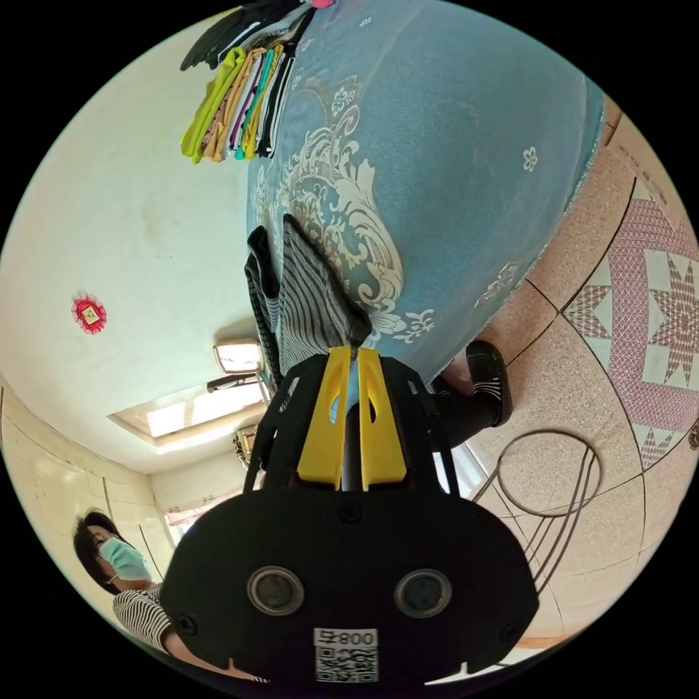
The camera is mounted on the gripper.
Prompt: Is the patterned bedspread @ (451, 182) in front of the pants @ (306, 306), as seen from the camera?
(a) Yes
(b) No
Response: a

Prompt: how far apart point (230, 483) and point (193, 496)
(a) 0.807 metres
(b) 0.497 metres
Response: a

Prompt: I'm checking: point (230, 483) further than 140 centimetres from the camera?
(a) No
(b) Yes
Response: b

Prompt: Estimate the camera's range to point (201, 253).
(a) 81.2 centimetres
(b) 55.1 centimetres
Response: a

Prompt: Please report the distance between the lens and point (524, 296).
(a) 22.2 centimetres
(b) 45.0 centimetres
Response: b

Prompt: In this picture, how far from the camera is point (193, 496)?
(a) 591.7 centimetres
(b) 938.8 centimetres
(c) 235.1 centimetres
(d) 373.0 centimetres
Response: c

